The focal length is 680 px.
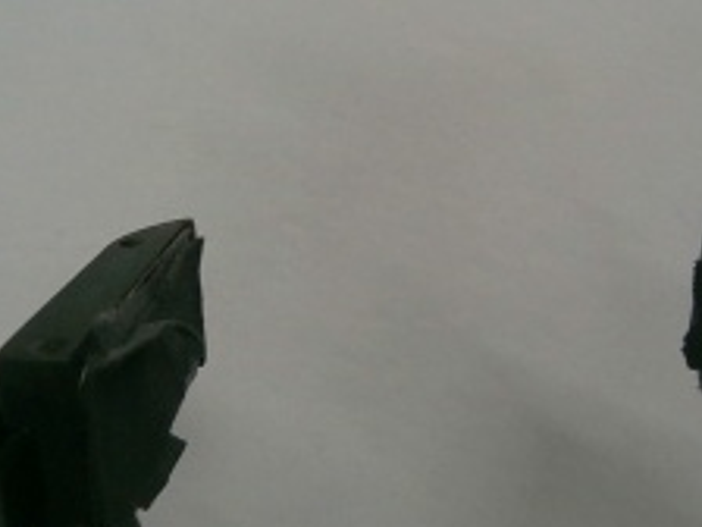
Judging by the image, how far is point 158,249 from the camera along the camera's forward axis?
8.6 cm

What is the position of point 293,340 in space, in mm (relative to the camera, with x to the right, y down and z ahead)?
(-11, 15, 138)

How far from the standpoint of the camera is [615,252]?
0.147 m

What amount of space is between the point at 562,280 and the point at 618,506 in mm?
45

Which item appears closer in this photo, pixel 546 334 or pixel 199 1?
pixel 546 334

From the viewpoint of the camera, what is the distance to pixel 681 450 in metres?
0.128

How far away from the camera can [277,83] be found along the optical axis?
0.168 m

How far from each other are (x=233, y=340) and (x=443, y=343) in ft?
0.137

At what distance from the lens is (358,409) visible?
0.132 m

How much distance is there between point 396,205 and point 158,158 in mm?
56

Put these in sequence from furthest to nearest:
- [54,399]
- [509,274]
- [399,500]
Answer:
[509,274] → [399,500] → [54,399]

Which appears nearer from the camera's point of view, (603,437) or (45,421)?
(45,421)

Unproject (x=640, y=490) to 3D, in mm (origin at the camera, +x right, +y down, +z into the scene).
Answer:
(53, 42, 125)

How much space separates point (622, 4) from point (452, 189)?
0.081m

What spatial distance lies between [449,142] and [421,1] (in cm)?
4.8

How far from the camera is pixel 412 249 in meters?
0.147

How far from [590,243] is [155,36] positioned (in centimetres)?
12.0

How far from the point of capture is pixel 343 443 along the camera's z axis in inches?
5.07

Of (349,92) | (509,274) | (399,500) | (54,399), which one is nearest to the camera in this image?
(54,399)

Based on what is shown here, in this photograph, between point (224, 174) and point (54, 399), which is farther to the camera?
point (224, 174)

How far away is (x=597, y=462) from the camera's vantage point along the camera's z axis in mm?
127

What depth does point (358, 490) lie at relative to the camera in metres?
0.125

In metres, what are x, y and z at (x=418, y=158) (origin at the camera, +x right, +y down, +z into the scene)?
(0.016, -0.025, 0.158)
